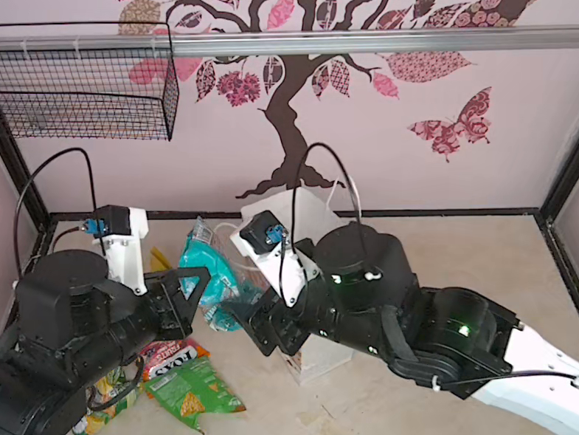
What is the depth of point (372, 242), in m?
0.437
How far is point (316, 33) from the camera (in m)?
0.963
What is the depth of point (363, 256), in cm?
42.7
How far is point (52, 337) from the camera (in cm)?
42.1
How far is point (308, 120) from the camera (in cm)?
111.3
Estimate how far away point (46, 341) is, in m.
0.427
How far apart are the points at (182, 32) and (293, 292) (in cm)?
62.6
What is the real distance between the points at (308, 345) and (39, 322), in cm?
39.5
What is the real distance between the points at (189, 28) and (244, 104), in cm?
18.3
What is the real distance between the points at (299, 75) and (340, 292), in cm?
69.8
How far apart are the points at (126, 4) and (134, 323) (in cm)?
64.5
